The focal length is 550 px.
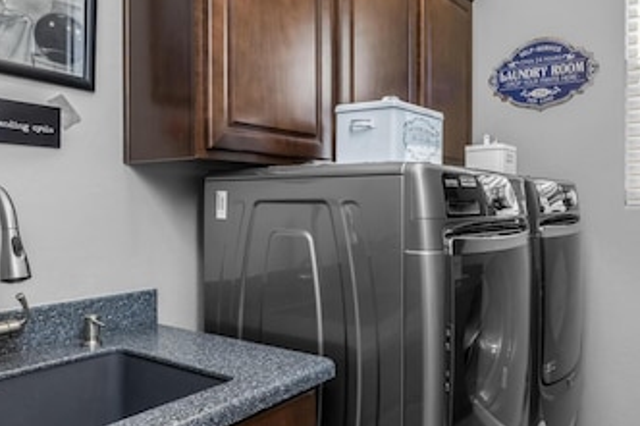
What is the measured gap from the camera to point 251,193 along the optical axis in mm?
1617

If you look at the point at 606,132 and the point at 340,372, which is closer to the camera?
the point at 340,372

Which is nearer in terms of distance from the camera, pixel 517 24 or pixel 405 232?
pixel 405 232

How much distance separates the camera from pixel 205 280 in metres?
1.77

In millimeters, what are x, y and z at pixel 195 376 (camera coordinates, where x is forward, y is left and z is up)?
(1279, 274, -371)

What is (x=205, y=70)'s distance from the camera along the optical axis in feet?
4.76

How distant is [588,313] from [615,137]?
0.79m

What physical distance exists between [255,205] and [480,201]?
633 mm

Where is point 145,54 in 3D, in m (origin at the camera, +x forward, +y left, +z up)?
(1.62, 0.48, 0.44)

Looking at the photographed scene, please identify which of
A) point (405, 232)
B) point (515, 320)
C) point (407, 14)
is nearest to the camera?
point (405, 232)

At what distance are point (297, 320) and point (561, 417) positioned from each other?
4.00 feet

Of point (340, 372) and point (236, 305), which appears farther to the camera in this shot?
point (236, 305)

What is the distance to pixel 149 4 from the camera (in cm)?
160

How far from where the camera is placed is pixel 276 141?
5.39 ft

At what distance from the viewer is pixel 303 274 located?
1.47 metres

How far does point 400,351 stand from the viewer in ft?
4.19

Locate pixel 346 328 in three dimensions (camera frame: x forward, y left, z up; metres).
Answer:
(1.39, -0.07, -0.29)

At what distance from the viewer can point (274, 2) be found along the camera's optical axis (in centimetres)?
163

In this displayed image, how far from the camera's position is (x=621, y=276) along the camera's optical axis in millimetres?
2293

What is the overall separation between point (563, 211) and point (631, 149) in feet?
1.82

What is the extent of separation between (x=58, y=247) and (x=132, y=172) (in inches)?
11.9

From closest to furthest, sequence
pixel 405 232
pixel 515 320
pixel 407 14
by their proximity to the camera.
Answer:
1. pixel 405 232
2. pixel 515 320
3. pixel 407 14

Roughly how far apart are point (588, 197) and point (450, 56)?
907 mm
